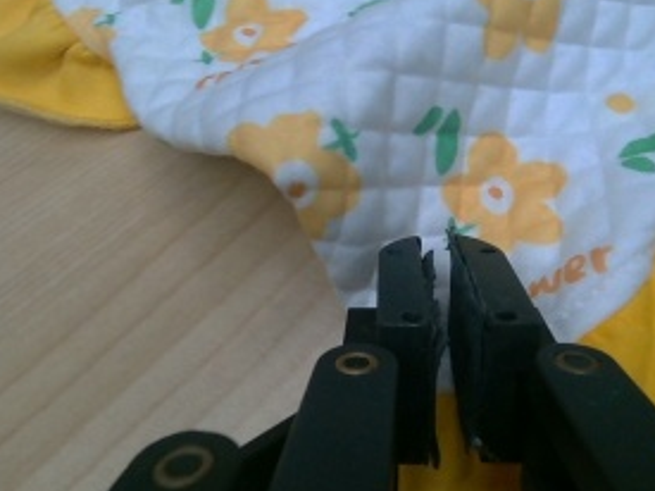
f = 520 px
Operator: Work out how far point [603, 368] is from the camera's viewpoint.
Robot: 6.5 centimeters
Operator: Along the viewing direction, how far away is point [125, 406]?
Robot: 12.5 centimeters
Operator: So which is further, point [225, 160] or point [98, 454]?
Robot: Point [225, 160]
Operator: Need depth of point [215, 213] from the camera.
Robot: 14.2 centimeters
